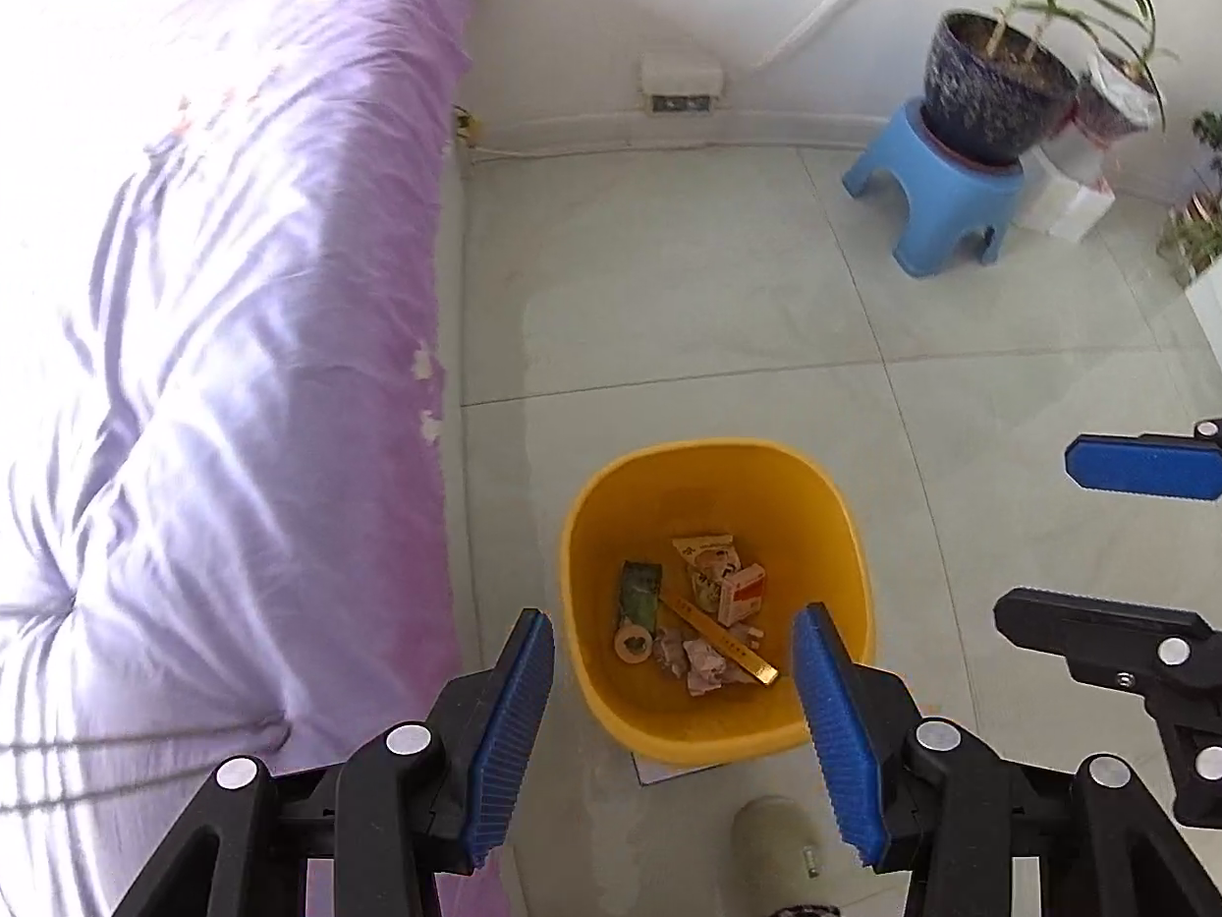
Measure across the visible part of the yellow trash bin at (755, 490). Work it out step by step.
Real size ~ 22.4 cm
Opposite edges: (699, 441), (734, 761)
Apparent size = sqrt((734 - 699)**2 + (761 - 441)**2) = 322 px
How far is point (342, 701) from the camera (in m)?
0.268
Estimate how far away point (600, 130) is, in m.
0.992
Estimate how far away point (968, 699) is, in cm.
73.9
